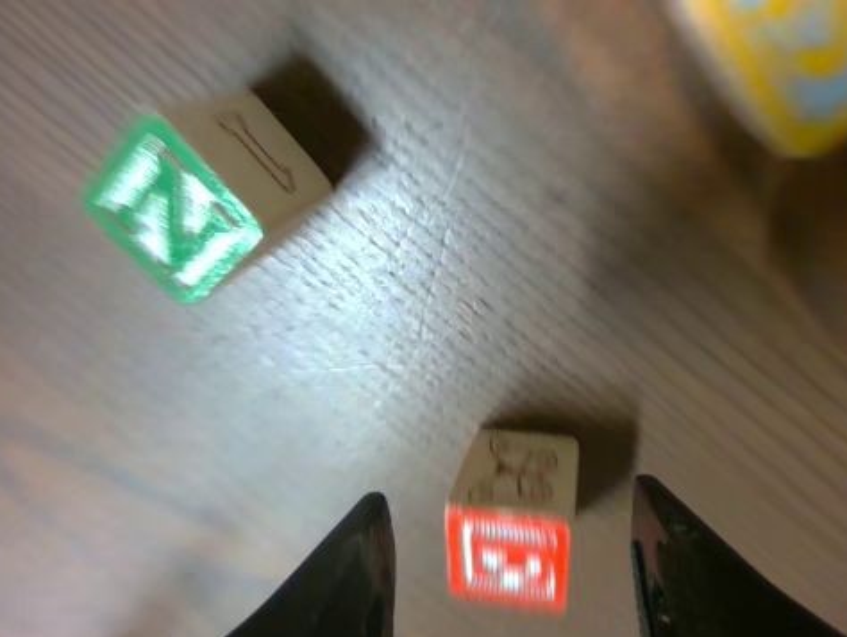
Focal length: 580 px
end effector approach offset of the cube located at (208, 185): 4 centimetres
wrist image vertical delta from the gripper's centerline to the cube located at (208, 185): 5 centimetres up
required lateral move for the cube located at (208, 185): left
